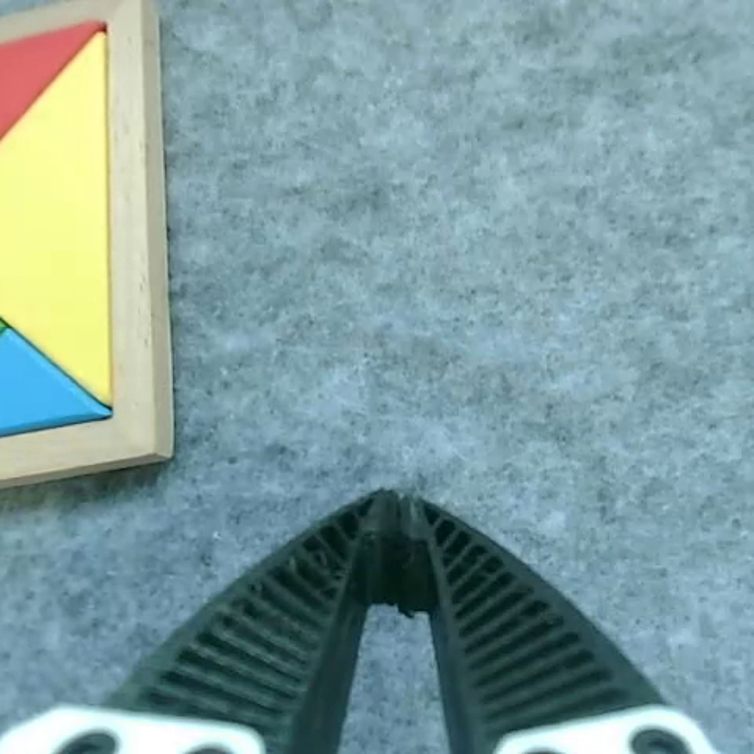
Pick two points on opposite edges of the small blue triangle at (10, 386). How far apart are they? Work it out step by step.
Actual size ≈ 2.3 cm
Endpoints: (1, 334), (18, 432)
Size in the image = √((18 - 1)² + (432 - 334)²) = 99 px
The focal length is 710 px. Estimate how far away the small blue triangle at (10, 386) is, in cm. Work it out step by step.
Depth = focal length · actual size / size in the image = 710 · 2.3 / 99 = 16.5 cm
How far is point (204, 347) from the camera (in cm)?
16.0
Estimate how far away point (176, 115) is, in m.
0.18
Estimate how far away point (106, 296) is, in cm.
15.6
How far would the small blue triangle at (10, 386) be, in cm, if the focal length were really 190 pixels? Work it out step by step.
Depth = focal length · actual size / size in the image = 190 · 2.3 / 99 = 4.4 cm
